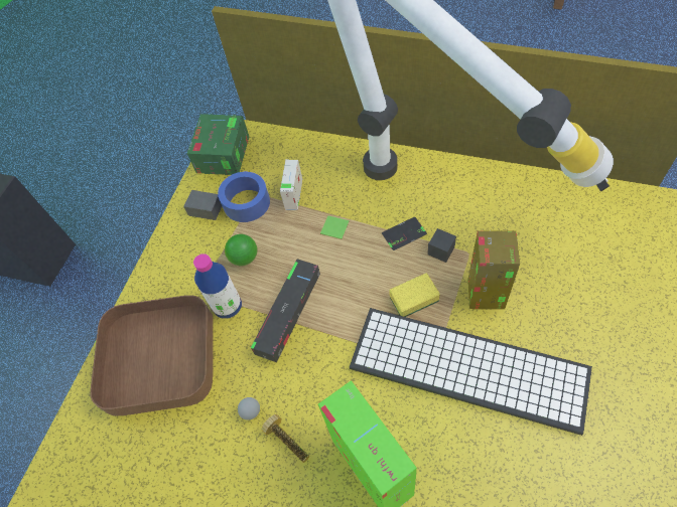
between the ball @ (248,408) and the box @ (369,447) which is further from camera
the ball
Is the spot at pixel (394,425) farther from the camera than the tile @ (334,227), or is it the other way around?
the tile @ (334,227)
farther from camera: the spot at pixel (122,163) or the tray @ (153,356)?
the spot at pixel (122,163)
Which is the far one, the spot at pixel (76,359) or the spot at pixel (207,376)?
the spot at pixel (76,359)
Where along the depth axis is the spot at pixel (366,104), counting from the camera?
117.6 centimeters
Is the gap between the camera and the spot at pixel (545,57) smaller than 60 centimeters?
no
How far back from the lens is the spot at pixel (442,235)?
119.6 centimeters
